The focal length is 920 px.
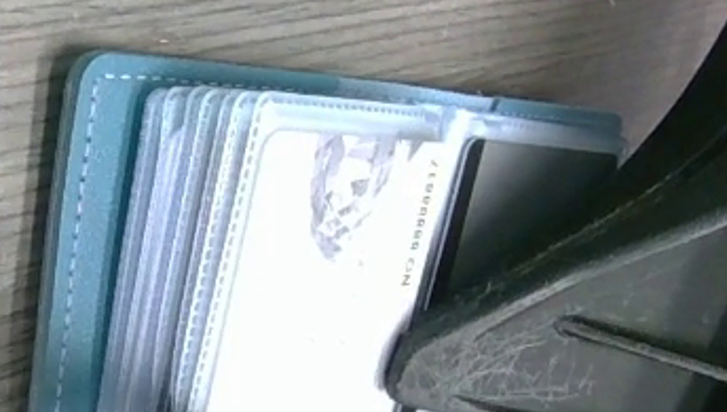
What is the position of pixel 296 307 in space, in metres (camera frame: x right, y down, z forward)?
(-0.012, 0.018, 0.165)

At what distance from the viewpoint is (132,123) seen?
0.139 meters

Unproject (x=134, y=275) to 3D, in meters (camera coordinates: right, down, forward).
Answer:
(-0.037, 0.011, 0.145)

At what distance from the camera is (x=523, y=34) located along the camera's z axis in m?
0.217

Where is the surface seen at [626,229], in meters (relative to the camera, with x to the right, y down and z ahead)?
(0.051, 0.005, 0.195)

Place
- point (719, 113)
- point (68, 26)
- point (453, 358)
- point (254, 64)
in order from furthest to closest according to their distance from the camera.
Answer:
point (719, 113) > point (453, 358) > point (254, 64) > point (68, 26)

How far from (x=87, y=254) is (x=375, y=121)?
5.7 cm

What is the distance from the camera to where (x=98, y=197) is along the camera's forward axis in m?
0.138

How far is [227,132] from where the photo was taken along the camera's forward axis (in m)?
0.143

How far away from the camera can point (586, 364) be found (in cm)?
19.7

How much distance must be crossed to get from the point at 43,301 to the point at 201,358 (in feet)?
0.096

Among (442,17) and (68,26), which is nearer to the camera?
(68,26)

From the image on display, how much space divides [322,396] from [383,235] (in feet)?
0.108

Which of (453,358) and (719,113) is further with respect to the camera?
(719,113)

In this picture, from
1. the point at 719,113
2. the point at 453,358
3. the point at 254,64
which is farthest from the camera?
the point at 719,113

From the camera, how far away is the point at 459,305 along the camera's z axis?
188 mm

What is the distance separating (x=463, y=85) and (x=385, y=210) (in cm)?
4.2

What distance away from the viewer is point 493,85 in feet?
0.703

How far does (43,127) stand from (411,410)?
10.6cm

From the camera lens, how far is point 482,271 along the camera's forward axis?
20.3 centimetres

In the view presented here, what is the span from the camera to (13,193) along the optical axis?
0.129 meters

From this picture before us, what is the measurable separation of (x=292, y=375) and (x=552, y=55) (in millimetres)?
104
